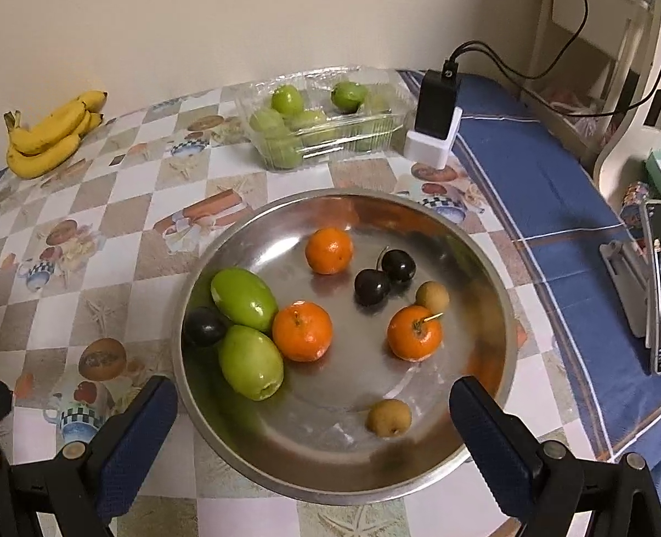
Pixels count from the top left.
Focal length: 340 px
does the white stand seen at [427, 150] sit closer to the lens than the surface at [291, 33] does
yes

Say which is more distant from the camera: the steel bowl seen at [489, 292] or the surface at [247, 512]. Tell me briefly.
That's the steel bowl seen at [489, 292].

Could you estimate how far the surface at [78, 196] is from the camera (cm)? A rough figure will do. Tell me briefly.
34 cm or so.

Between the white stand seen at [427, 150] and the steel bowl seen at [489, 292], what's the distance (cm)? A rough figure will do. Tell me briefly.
Close to 18 cm.

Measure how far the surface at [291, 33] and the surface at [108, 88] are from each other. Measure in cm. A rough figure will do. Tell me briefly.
Estimated: 32 cm.

